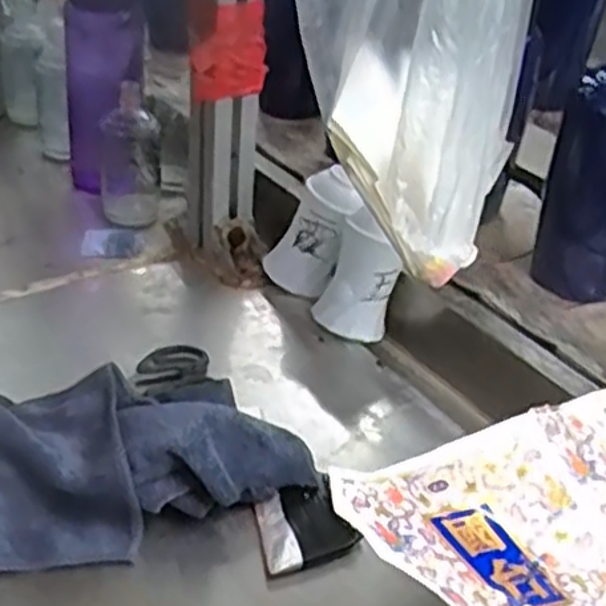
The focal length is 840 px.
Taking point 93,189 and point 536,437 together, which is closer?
point 536,437

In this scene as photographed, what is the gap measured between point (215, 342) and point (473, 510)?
0.350 meters

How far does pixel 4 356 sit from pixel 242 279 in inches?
8.17

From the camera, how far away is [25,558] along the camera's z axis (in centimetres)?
44.3

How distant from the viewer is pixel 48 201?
796mm

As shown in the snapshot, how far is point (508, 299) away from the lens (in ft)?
2.210

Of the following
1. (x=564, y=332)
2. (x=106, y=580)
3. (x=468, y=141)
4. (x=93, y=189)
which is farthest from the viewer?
(x=93, y=189)

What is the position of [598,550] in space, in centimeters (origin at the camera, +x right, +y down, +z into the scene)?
(15.1, 12.7, 43.5)

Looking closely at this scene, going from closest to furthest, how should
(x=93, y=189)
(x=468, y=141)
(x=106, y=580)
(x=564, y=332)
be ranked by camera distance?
(x=468, y=141), (x=106, y=580), (x=564, y=332), (x=93, y=189)

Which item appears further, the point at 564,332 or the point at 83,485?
the point at 564,332

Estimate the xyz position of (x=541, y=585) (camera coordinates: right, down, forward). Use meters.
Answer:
(0.113, 0.134, 0.400)

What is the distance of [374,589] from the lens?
46.1 centimetres

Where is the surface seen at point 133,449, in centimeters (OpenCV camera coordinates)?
(-9.5, 8.2, 46.1)

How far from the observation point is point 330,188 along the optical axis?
668 millimetres

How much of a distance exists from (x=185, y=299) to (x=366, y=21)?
0.342 m

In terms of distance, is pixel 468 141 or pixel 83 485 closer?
pixel 468 141

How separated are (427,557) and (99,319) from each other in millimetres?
371

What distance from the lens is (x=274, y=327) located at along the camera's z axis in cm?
68.2

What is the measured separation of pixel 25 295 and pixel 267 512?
296mm

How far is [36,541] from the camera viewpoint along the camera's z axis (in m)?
0.451

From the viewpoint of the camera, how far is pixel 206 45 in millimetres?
637

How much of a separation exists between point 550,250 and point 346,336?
18.2 centimetres

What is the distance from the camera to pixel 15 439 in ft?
1.474
